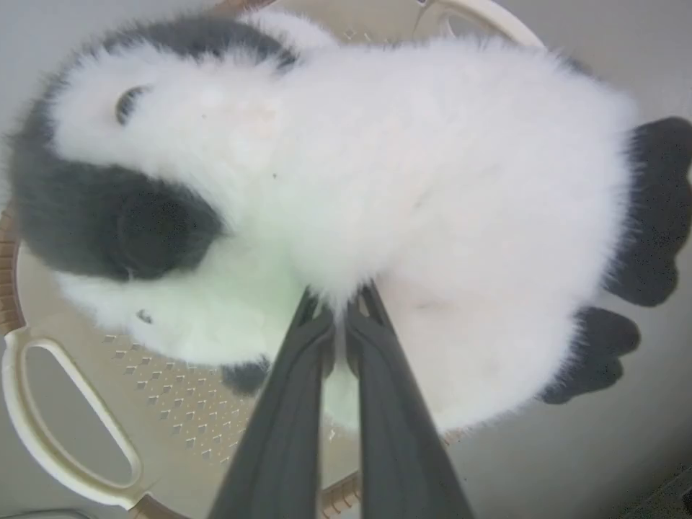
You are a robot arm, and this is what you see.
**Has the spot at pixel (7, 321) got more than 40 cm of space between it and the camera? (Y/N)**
N.

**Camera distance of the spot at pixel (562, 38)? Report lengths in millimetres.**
About 305 mm from the camera.

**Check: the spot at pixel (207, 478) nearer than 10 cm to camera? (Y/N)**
N.

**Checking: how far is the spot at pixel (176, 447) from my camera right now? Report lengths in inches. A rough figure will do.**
9 in, roughly.

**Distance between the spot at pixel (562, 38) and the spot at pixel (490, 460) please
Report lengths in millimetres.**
About 394 mm, straight-line.

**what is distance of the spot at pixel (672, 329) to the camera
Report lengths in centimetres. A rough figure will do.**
31 cm, roughly.

